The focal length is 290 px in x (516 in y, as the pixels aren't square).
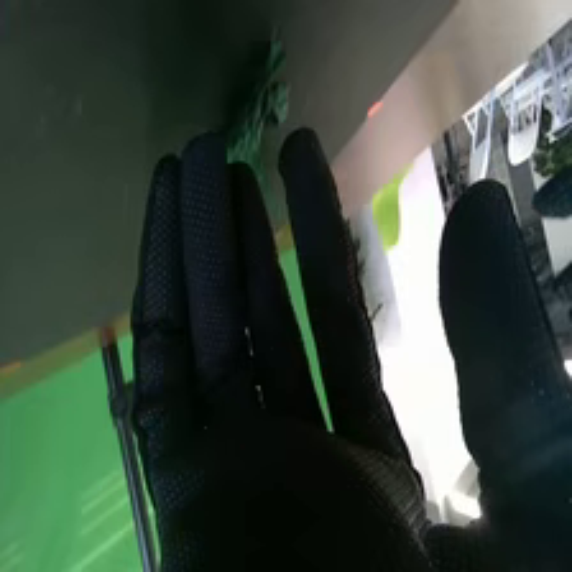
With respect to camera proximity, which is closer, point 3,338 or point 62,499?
point 3,338

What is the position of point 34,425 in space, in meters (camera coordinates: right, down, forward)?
(-0.902, 0.281, 1.014)

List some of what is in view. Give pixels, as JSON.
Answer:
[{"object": "green sprig", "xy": [264, 103]}]

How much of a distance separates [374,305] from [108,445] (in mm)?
2717

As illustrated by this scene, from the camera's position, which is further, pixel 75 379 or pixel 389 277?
pixel 389 277

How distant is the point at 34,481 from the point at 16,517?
2.68 inches

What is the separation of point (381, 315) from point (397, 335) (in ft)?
0.678

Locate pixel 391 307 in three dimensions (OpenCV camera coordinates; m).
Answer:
(1.115, 0.144, 3.127)

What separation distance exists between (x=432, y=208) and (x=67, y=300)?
408.4cm

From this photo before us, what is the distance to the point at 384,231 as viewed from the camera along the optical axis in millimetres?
3131

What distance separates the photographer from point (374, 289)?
3.243 m

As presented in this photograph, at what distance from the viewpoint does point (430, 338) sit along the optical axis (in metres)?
3.309

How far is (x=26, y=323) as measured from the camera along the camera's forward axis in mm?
234

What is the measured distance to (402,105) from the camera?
257 mm

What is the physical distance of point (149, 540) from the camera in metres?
0.439

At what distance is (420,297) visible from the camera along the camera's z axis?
3311mm

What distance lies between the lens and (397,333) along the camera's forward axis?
10.174 feet

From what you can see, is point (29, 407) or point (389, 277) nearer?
point (29, 407)
